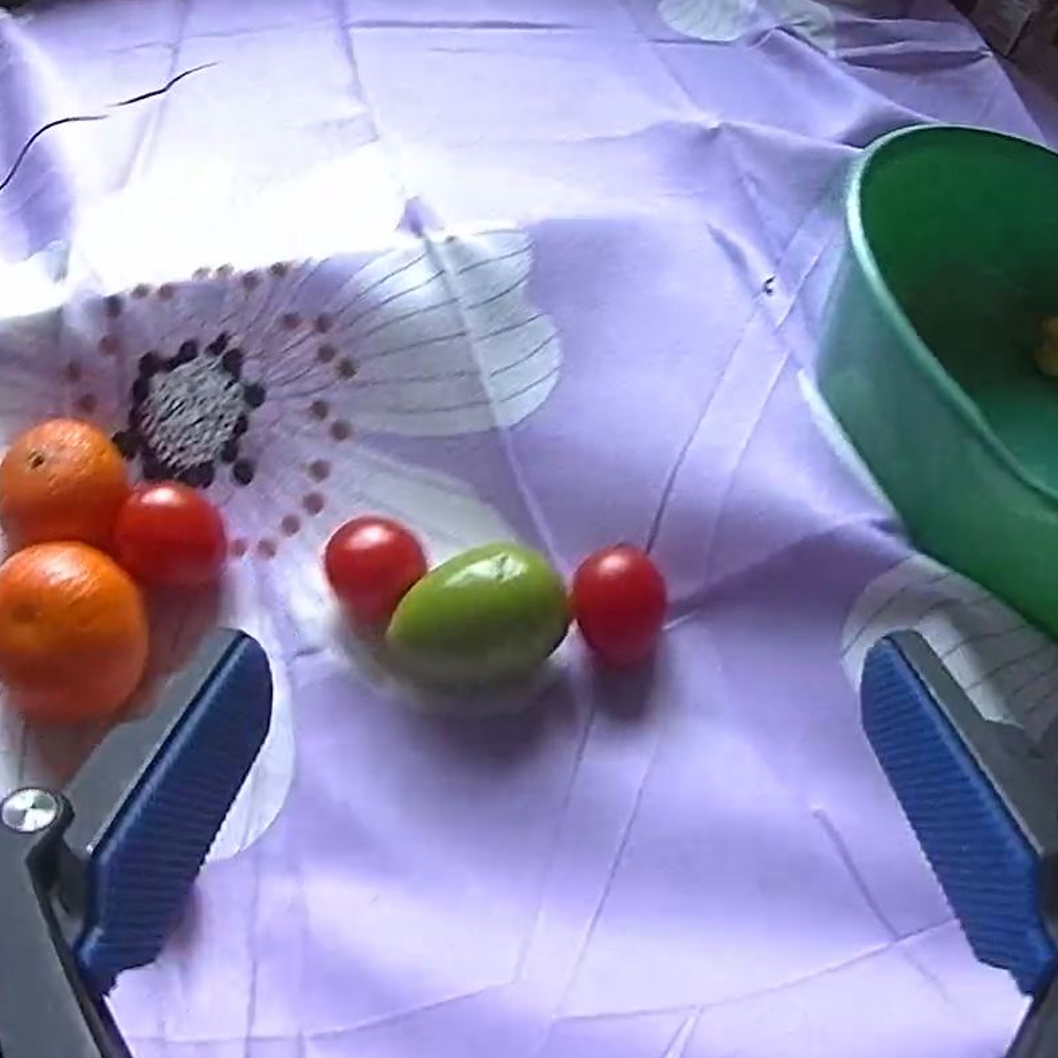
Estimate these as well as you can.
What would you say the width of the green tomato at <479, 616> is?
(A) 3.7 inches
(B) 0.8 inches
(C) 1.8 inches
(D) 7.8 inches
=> C
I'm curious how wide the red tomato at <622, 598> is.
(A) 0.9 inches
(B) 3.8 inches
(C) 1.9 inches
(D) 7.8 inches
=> A
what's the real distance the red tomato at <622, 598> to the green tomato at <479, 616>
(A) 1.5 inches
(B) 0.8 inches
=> A
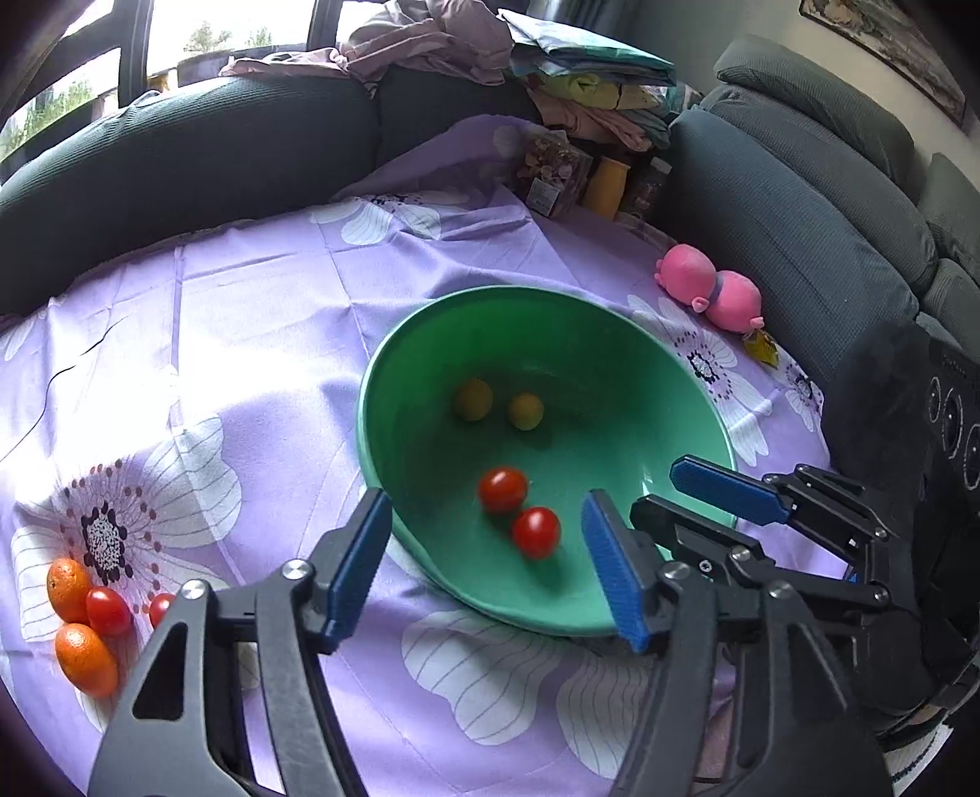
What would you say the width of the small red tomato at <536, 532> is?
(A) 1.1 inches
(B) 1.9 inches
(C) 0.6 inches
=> A
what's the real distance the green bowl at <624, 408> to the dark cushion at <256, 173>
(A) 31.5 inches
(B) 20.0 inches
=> B
